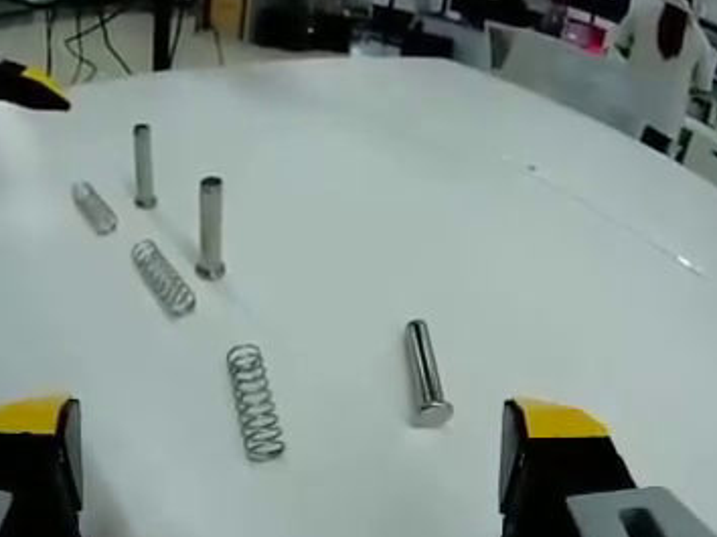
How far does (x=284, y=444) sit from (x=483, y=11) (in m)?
4.663

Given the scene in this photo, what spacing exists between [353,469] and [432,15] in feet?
15.292

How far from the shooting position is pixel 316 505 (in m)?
0.145

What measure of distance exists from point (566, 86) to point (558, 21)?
3.089 metres

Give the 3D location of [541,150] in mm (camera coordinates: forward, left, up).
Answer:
(584, -280, 164)

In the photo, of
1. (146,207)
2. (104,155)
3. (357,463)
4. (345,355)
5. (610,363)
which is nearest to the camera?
(357,463)

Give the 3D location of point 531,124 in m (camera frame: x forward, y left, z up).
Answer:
(0.705, -0.324, 0.246)

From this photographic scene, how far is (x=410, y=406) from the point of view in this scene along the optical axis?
0.633ft

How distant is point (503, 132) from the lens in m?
0.609

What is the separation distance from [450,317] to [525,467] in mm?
167

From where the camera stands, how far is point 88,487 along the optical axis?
122mm

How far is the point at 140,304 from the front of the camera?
0.667 feet

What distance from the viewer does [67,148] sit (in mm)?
319

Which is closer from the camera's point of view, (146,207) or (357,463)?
(357,463)

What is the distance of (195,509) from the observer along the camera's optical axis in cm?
13.1

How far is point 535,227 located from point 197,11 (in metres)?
5.117

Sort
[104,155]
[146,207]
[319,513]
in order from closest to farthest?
[319,513]
[146,207]
[104,155]

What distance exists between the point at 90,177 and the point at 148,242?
0.380 feet

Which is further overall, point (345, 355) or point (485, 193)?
point (485, 193)

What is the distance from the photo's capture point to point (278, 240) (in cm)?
27.7

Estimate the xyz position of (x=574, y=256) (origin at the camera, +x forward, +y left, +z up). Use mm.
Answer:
(341, -189, 6)

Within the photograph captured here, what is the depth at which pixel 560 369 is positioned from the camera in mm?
229

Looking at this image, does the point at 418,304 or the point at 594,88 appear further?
the point at 594,88
